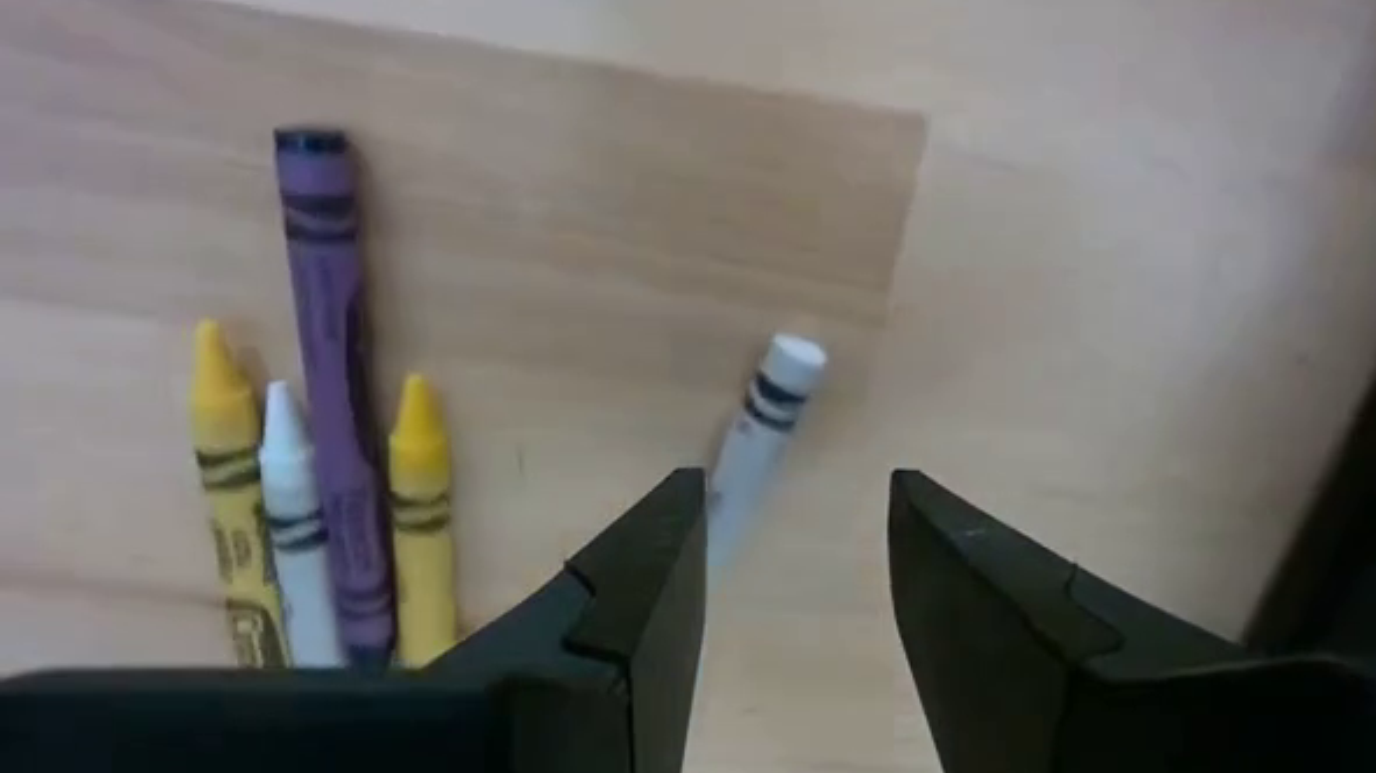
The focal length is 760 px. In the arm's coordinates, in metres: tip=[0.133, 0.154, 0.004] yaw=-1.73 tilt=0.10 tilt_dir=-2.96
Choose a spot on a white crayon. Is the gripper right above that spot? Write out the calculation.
White crayon: at (795, 364)
Going straight down, the gripper lands at: (806, 467)
Offset right in the image: about -0.002 m
Offset up in the image: about 0.018 m
Image right, in the arm's axes = (cos(yaw), sin(yaw)) = (cos(-1.73), sin(-1.73)) = (-0.159, -0.987)
Image up, in the arm's axes = (-sin(yaw), cos(yaw)) = (0.987, -0.159)
Move = offset right * image right + offset up * image up = -0.002 * (-0.159, -0.987) + 0.018 * (0.987, -0.159) = (0.018, -0.001) m
Goal = tip + move = (0.133, 0.154) + (0.018, -0.001) = (0.151, 0.153) m
Distance to move = sqrt(0.018^2 + (-0.001)^2) = 0.018 m
Lined up (within 0.02 m)? 0.018 < 0.02, so yes
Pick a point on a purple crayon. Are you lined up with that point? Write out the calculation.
Purple crayon: at (313, 154)
Going straight down, the gripper lands at: (806, 467)
Offset right in the image: about -0.064 m
Offset up in the image: about 0.050 m
Image right, in the arm's axes = (cos(yaw), sin(yaw)) = (cos(-1.73), sin(-1.73)) = (-0.159, -0.987)
Image up, in the arm's axes = (-sin(yaw), cos(yaw)) = (0.987, -0.159)
Move = offset right * image right + offset up * image up = -0.064 * (-0.159, -0.987) + 0.050 * (0.987, -0.159) = (0.060, 0.055) m
Goal = tip + move = (0.133, 0.154) + (0.060, 0.055) = (0.193, 0.209) m
Distance to move = sqrt(0.060^2 + 0.055^2) = 0.081 m
Lined up (within 0.02 m)? 0.081 >= 0.02, so no
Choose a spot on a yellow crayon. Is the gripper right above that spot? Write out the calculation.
Yellow crayon: at (224, 408)
Going straight down, the gripper lands at: (806, 467)
Offset right in the image: about -0.084 m
Offset up in the image: about 0.014 m
Image right, in the arm's axes = (cos(yaw), sin(yaw)) = (cos(-1.73), sin(-1.73)) = (-0.159, -0.987)
Image up, in the arm's axes = (-sin(yaw), cos(yaw)) = (0.987, -0.159)
Move = offset right * image right + offset up * image up = -0.084 * (-0.159, -0.987) + 0.014 * (0.987, -0.159) = (0.027, 0.081) m
Goal = tip + move = (0.133, 0.154) + (0.027, 0.081) = (0.160, 0.235) m
Distance to move = sqrt(0.027^2 + 0.081^2) = 0.085 m
Lined up (within 0.02 m)? 0.085 >= 0.02, so no
